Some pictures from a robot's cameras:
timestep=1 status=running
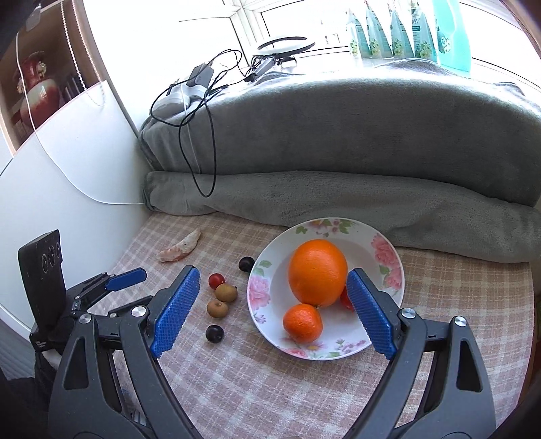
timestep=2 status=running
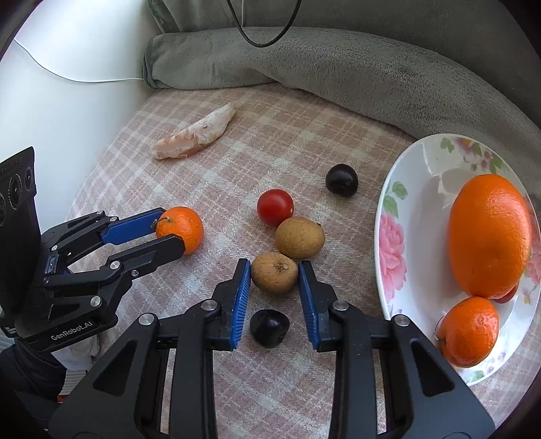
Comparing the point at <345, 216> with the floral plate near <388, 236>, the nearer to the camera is the floral plate near <388, 236>.
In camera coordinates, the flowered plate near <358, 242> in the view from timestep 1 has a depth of 9.7 inches.
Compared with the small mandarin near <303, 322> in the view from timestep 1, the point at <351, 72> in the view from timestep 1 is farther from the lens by 1.3 inches.
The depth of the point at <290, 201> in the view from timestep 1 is 11.7 inches.
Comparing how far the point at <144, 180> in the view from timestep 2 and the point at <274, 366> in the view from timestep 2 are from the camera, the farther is the point at <144, 180> in the view from timestep 2.
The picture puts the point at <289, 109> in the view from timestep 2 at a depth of 7.6 inches.
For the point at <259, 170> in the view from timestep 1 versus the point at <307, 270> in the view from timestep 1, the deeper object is the point at <259, 170> in the view from timestep 1.
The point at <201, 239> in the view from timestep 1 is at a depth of 14.8 inches.
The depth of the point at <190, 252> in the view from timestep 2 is 5.6 inches.
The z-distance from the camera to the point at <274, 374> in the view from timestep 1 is 7.1 inches.
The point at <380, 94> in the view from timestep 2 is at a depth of 5.5 inches.
